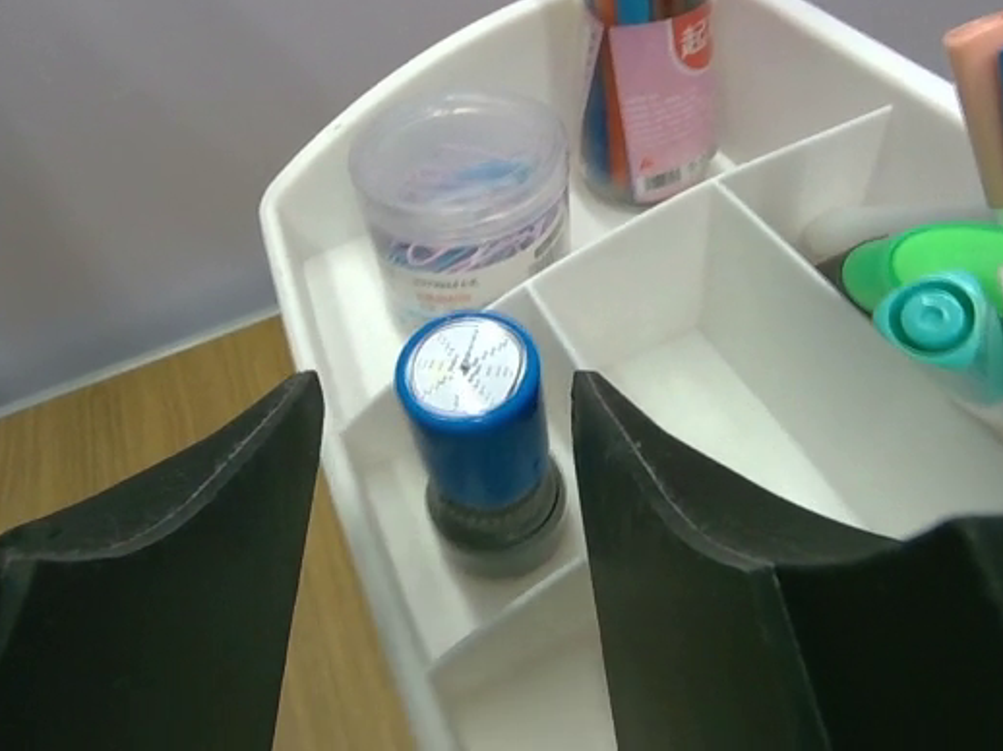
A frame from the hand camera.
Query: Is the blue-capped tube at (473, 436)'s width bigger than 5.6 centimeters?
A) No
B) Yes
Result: A
